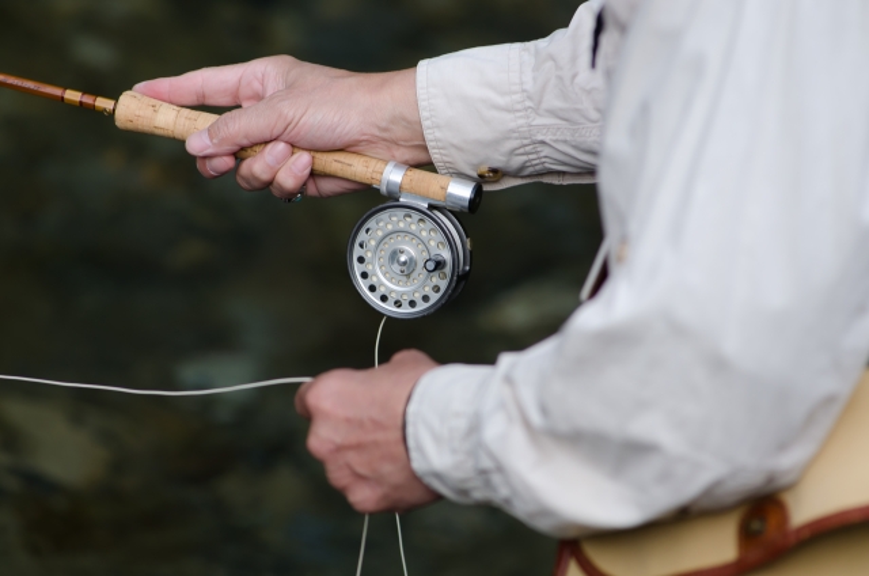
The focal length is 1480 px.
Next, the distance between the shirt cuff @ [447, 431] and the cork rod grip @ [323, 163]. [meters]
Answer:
0.331 meters.
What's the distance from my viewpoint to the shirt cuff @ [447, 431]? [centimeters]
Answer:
85.0 centimeters.
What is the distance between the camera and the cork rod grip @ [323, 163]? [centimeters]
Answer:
111.5 centimeters.
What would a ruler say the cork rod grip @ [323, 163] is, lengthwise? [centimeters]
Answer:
25.8 centimeters.
